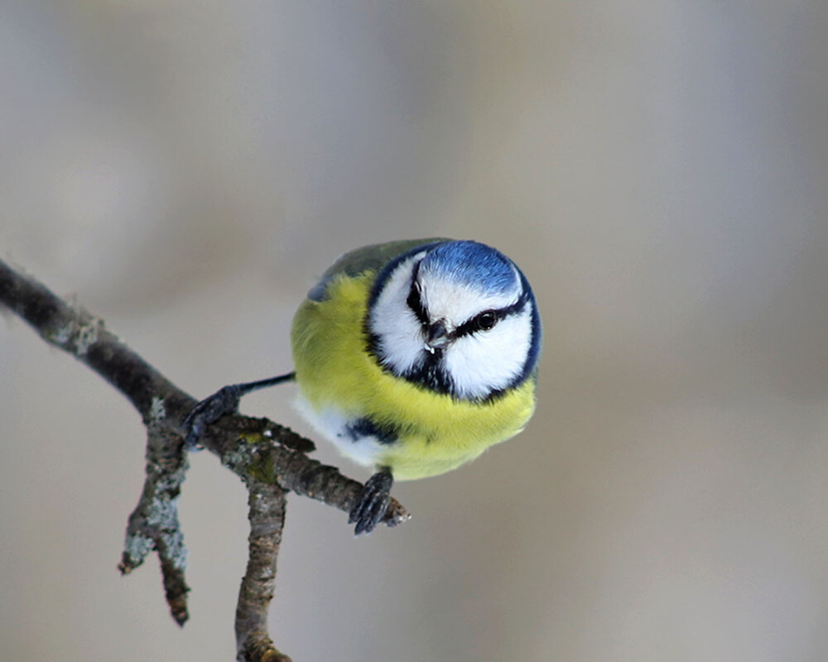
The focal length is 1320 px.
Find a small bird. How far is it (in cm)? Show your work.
Position in the image: (408, 360)
Edges: (190, 444), (532, 298)
Size in pixels = √((532 − 190)² + (444 − 298)²) = 372 px
Real size ≈ 6.7 cm
Distance from the camera = focal length × real size / size in pixels = 1320 × 6.7 / 372 = 23.8 cm
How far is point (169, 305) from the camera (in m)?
0.344
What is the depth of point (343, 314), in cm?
24.4
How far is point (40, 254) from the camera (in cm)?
33.3
